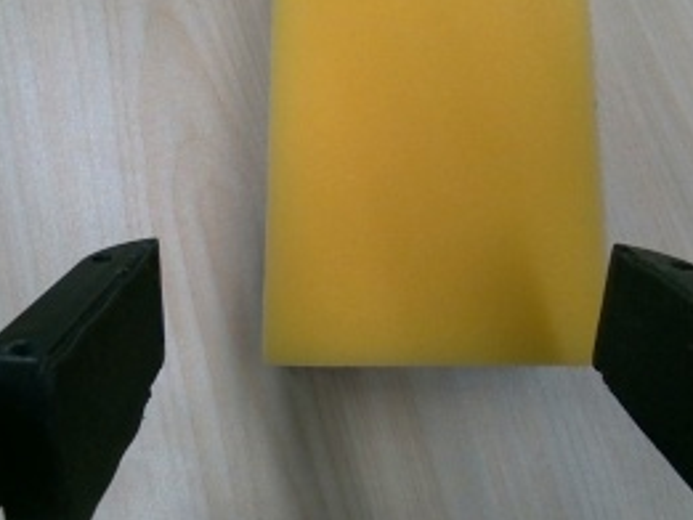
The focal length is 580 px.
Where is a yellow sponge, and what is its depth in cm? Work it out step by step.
Location: (434, 242)
Edges: (272, 137), (593, 137)
Size in pixels = 593 − 272 = 321 px
Physical size ≈ 6.7 cm
Depth = focal length × physical size / size in pixels = 580 × 6.7 / 321 = 12.1 cm
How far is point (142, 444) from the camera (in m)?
0.141
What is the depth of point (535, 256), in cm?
11.6
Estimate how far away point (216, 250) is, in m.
0.149
